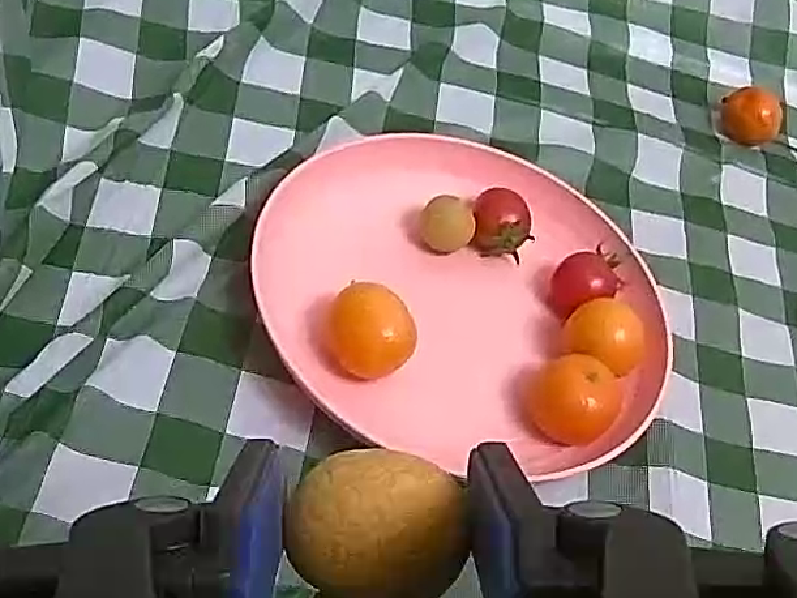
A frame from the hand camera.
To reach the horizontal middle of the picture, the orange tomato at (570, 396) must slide left.
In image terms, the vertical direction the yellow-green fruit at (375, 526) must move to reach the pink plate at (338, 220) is up.
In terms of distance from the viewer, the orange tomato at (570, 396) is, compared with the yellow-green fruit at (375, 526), farther.
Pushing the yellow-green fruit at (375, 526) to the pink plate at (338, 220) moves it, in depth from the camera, farther
